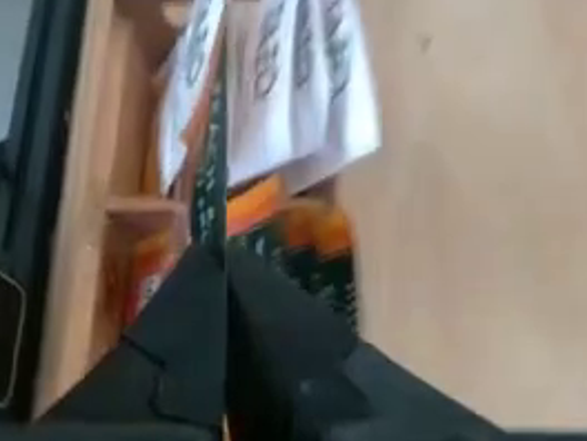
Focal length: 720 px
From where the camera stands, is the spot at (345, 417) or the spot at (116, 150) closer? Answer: The nearer one is the spot at (345, 417).
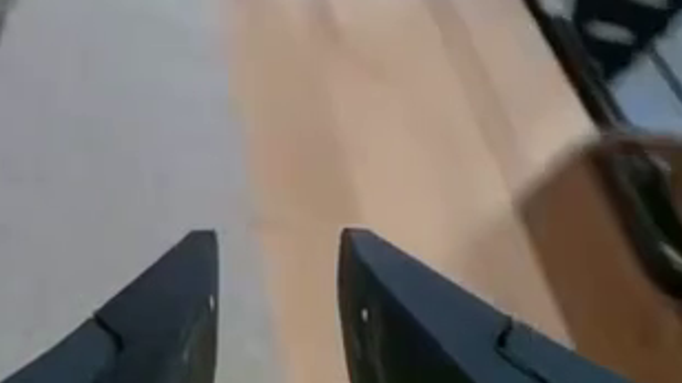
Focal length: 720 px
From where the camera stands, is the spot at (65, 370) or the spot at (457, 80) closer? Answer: The nearer one is the spot at (65, 370).
